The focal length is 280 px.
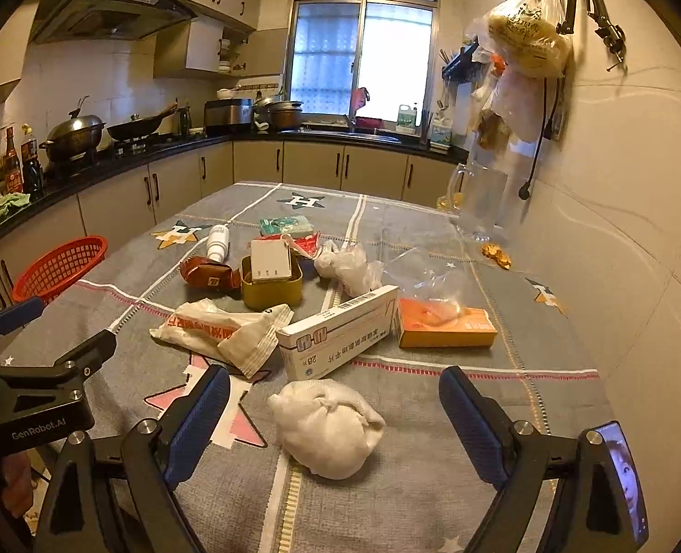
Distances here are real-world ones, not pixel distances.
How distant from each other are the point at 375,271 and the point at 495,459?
10.26 inches

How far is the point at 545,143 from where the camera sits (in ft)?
1.89

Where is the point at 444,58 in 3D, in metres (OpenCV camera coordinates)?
(0.708, -1.484, 1.387)

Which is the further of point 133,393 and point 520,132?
point 520,132

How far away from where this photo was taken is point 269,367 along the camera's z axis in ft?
0.71

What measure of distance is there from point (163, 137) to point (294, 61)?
47.51 inches

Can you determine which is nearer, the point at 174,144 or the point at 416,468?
the point at 416,468

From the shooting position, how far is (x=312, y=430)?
136 millimetres

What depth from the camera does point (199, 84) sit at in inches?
64.64

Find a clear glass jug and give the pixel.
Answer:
(477, 202)

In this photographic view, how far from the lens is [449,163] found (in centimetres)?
143.6

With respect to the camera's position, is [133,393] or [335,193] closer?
[133,393]

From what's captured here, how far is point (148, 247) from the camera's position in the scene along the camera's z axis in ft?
1.17

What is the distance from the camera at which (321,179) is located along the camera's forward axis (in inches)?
63.82

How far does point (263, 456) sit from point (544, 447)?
0.529ft

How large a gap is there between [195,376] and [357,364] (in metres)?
0.14

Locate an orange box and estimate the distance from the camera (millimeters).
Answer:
(445, 328), 246 millimeters

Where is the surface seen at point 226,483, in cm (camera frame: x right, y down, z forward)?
(-7.0, 12.6, 12.8)

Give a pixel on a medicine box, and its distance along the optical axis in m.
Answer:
(340, 330), 0.209 m

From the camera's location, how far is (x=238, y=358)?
194 mm

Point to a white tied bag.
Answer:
(326, 431)
